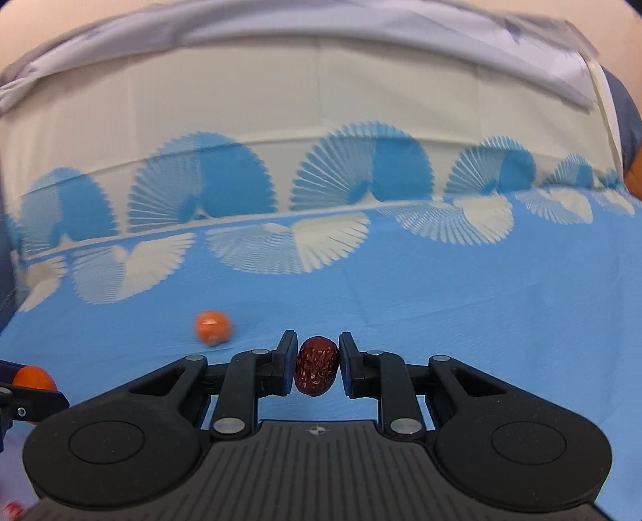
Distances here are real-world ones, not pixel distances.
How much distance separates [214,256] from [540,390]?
1.530 ft

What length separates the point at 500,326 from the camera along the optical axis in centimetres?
29.6

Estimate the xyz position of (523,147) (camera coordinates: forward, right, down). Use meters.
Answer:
(0.507, 0.448, -0.268)

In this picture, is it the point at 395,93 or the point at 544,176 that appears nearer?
the point at 395,93

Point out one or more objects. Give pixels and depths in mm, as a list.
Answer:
- red date (316, 366): 122 mm

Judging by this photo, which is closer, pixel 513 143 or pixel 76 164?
pixel 76 164

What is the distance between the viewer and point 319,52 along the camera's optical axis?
40.2 centimetres

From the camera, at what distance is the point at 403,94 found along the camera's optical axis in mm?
449

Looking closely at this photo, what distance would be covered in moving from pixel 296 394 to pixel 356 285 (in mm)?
163

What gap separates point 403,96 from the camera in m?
0.451

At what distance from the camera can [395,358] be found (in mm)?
95

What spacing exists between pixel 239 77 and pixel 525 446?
526mm

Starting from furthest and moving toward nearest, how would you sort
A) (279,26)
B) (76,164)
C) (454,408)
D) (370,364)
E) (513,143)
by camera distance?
(513,143) > (76,164) > (279,26) > (370,364) > (454,408)

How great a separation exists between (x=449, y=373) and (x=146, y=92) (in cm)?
54.9

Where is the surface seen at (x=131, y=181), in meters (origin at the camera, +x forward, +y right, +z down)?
(0.433, -0.327, -0.153)

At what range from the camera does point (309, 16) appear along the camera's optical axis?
1.177 ft

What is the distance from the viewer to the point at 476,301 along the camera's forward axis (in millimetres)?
331

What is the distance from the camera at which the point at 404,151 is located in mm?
494
